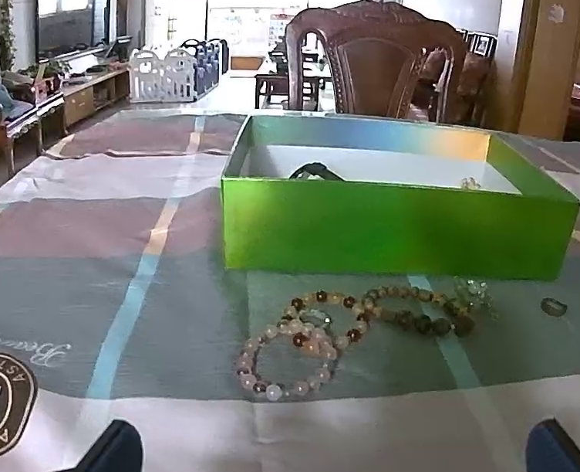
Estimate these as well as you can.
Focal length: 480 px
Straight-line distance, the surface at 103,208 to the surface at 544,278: 412 mm.
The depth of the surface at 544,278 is 353 mm.
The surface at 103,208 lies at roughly 448 mm from the camera.
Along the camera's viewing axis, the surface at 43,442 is 199 mm out.
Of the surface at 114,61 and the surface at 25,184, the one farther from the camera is the surface at 114,61.
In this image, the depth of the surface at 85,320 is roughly 292 mm.
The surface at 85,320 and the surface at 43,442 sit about 104 mm from each other.
